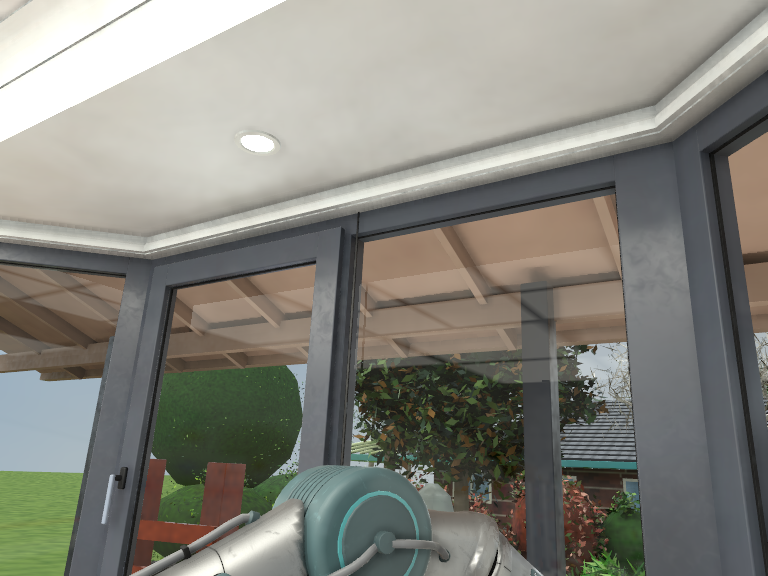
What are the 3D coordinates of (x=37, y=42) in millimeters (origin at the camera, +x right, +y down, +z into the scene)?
(-900, -638, 1513)

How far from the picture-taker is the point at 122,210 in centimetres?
190.1

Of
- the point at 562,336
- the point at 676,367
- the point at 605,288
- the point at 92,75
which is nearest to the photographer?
the point at 676,367

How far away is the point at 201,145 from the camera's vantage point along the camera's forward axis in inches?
58.54

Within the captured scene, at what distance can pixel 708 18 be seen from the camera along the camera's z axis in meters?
1.004

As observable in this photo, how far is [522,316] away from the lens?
289.5 cm

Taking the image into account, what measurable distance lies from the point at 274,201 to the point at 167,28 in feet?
2.114

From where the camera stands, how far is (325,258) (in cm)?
165.8

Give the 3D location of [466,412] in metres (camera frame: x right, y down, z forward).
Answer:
(0.846, 1.277, 5.974)

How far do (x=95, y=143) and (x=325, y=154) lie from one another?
59.4 centimetres

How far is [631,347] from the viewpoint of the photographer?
1176mm

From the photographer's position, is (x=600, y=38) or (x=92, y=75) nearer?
(x=600, y=38)

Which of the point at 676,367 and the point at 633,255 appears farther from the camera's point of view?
the point at 633,255

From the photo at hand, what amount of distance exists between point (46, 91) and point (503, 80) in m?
1.118

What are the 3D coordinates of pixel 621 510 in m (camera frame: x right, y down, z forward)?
(3.939, 3.690, 9.660)

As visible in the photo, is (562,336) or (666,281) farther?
(562,336)

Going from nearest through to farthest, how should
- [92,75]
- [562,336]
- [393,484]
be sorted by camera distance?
[393,484] < [92,75] < [562,336]

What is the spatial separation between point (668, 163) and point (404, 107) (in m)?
0.578

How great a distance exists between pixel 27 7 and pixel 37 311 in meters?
3.921

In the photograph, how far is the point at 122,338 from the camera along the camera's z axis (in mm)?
2049

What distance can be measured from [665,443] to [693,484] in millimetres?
82

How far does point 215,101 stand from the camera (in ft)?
4.275

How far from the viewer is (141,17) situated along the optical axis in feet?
4.222
